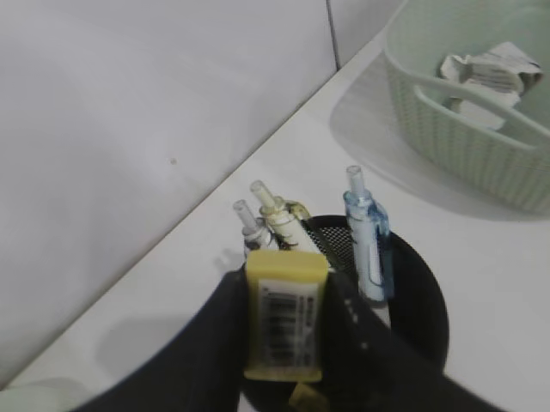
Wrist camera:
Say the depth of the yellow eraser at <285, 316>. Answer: Approximately 4.2 inches.
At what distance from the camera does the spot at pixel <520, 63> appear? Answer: Approximately 10.8 inches.
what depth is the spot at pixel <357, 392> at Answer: Approximately 2.9 inches.
